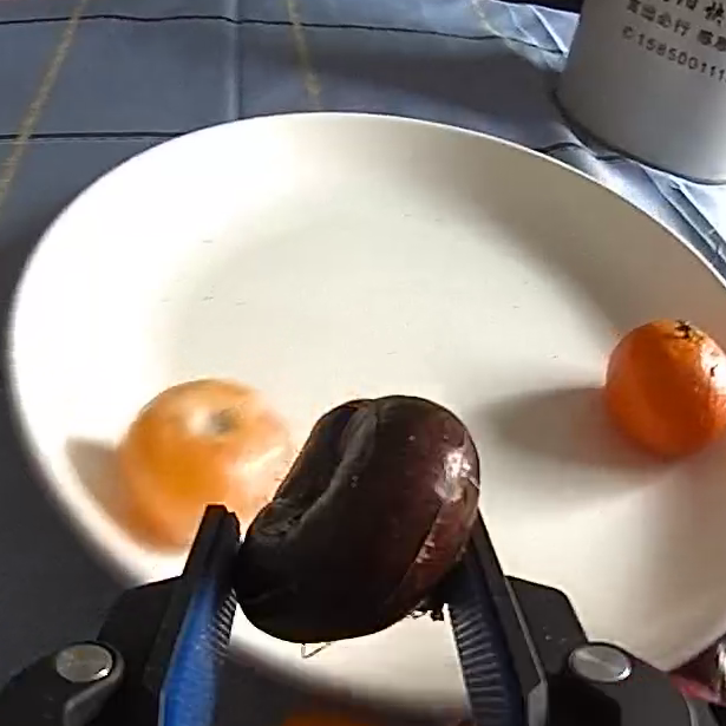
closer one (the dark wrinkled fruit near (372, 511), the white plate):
the dark wrinkled fruit
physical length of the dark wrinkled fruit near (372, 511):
42mm
